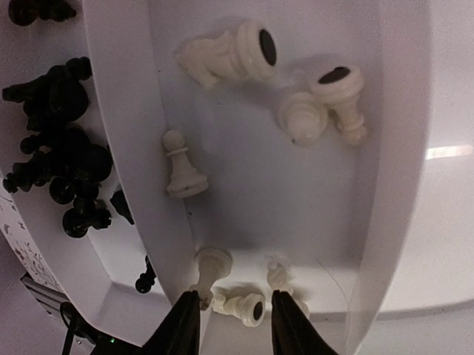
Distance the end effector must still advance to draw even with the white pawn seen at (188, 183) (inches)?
0.8
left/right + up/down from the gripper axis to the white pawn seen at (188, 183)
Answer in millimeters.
left by 18 / up by 44
